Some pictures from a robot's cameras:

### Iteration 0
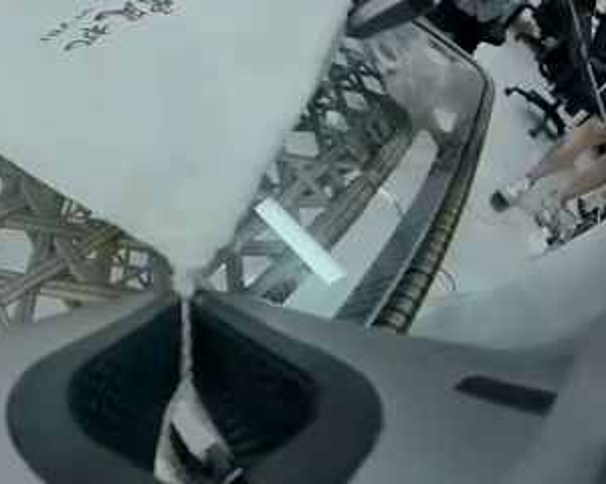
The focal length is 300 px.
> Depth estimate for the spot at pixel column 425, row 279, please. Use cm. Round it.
17 centimeters
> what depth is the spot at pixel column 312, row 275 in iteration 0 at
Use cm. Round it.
16 centimeters

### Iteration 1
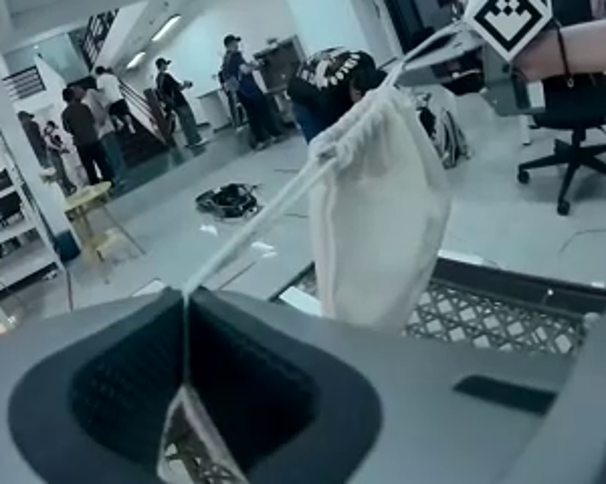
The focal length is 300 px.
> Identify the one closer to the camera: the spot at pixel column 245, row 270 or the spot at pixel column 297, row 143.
the spot at pixel column 245, row 270
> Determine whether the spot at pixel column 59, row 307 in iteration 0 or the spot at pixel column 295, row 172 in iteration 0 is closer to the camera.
the spot at pixel column 59, row 307 in iteration 0
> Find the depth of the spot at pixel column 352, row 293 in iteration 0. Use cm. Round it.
16 centimeters
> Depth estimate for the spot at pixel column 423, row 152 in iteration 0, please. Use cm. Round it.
24 centimeters
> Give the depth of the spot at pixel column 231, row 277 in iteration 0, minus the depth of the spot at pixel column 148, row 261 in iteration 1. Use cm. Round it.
-228 centimeters
